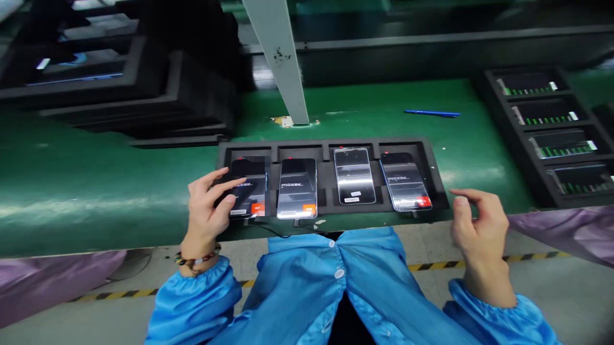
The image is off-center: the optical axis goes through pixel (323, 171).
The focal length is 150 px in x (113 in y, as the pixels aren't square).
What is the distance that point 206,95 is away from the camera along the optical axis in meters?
0.295

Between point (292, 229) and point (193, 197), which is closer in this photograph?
point (193, 197)

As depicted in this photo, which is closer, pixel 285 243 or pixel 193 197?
pixel 193 197

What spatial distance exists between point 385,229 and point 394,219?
219 mm

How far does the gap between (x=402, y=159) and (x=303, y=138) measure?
0.828 feet

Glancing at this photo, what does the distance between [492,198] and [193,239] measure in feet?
1.646

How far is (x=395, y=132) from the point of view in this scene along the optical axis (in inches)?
15.12

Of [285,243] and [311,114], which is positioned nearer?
[311,114]

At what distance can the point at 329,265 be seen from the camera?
29.1 cm

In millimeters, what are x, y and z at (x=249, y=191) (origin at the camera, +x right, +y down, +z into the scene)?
(-170, 61, 345)

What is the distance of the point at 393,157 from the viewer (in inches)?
13.94

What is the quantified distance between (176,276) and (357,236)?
0.387 meters

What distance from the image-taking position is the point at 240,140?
380mm

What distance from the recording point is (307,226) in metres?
0.323

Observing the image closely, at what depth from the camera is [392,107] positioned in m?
0.406

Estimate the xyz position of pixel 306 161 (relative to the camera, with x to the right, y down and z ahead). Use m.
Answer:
(-0.037, -0.031, 0.349)

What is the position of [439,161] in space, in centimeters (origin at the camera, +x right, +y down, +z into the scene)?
(29.1, -3.2, 37.0)

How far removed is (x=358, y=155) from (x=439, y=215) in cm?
24.2

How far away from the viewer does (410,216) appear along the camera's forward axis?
322 millimetres

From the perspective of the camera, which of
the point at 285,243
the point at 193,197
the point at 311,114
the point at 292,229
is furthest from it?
the point at 285,243

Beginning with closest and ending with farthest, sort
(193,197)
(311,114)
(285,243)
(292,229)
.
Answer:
(193,197) < (292,229) < (311,114) < (285,243)

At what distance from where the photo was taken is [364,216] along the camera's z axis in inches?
12.63

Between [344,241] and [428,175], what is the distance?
30.2cm
